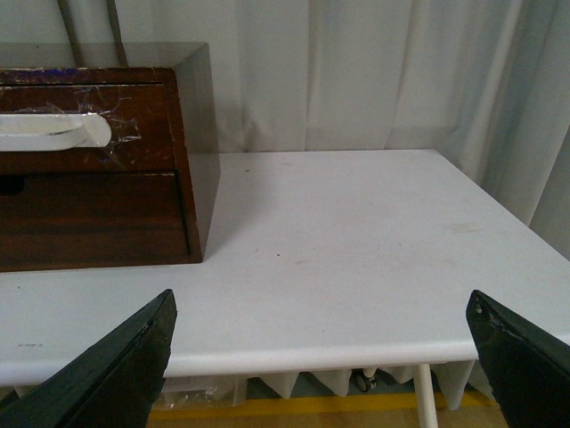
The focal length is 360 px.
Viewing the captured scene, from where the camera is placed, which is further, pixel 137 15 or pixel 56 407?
pixel 137 15

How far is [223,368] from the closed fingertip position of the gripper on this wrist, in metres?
0.240

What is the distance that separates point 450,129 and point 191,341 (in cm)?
63.1

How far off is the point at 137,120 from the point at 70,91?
0.189 feet

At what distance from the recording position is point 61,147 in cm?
29.2

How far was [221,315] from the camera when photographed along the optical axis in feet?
1.140

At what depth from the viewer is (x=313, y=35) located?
1.919ft

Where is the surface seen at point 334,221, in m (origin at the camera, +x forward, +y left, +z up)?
(0.497, -0.069, -0.004)

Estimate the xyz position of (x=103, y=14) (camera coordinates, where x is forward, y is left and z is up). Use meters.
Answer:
(0.543, 0.281, 0.315)

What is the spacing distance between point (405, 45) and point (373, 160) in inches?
7.95

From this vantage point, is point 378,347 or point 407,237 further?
point 407,237

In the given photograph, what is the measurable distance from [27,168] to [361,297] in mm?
350

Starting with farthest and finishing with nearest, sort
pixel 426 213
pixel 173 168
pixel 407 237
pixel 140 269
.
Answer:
pixel 426 213 → pixel 407 237 → pixel 140 269 → pixel 173 168

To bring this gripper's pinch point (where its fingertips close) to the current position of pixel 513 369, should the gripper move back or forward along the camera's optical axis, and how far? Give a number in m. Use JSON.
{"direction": "back", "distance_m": 0.018}

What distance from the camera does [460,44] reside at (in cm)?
61.0

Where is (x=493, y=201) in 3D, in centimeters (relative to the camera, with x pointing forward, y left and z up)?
(54.7, -32.5, 2.7)

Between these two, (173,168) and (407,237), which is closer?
(173,168)

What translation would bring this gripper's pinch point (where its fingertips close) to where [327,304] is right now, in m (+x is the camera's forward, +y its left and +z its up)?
(0.263, -0.035, -0.066)

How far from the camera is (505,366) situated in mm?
84

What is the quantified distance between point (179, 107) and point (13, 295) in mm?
263

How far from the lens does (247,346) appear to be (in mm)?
319

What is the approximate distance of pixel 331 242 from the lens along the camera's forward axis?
455 mm

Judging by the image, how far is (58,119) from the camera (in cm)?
30.7

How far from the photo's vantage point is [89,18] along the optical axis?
1.786 ft

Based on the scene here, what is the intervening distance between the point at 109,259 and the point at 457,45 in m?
0.642

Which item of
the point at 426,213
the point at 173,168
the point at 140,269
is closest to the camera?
the point at 173,168

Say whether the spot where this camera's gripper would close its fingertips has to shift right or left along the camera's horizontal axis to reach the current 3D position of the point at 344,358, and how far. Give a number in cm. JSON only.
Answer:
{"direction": "right", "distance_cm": 4.5}
